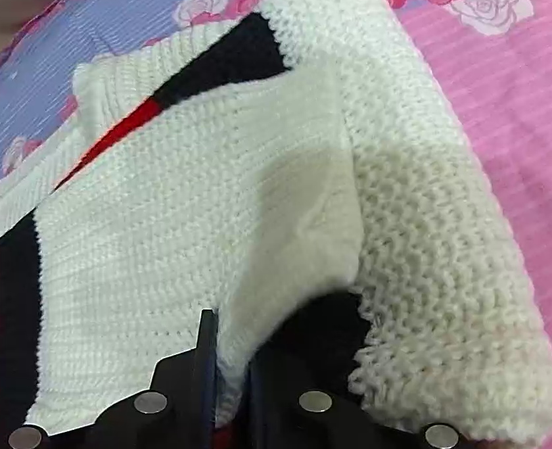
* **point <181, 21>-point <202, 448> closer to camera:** Point <202, 448>
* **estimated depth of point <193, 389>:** 8.3 cm
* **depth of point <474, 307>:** 8.8 cm
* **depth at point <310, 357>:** 10.2 cm
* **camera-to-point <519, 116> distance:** 11.3 cm
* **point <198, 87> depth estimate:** 14.6 cm
